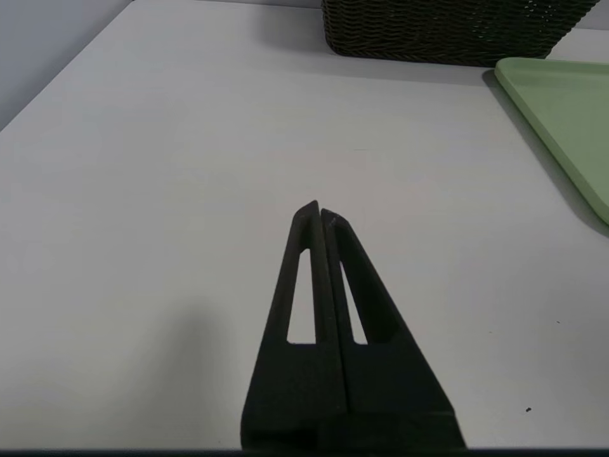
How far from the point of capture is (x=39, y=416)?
161 mm

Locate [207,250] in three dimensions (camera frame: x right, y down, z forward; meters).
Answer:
(-0.056, 0.013, 0.233)

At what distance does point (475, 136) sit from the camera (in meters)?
0.348

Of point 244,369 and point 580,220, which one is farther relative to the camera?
point 580,220

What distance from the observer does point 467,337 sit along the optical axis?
0.675ft

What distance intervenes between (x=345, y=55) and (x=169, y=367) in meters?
0.381

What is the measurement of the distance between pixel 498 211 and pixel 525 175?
0.056 m

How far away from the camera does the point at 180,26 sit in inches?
19.01

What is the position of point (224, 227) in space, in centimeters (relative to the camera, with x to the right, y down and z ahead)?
(-4.9, -0.1, 24.7)

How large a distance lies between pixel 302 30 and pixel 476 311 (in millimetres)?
411

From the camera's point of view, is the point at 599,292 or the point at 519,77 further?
the point at 519,77

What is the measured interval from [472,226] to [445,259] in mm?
39

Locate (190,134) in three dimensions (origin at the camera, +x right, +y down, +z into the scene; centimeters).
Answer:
(-8.9, -7.3, 31.7)

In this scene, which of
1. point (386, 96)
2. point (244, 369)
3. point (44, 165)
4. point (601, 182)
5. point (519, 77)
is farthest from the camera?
point (519, 77)

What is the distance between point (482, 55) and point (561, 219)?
24.2cm

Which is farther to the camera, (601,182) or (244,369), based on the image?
(601,182)

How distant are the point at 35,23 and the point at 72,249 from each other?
0.854ft

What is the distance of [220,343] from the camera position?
0.629 feet

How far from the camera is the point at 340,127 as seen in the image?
0.341 metres

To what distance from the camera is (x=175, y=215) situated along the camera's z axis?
0.251m

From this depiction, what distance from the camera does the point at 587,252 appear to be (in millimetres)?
258

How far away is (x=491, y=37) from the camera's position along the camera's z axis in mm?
422

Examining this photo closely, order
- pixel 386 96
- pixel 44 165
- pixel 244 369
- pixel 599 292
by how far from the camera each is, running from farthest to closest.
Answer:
pixel 386 96
pixel 44 165
pixel 599 292
pixel 244 369
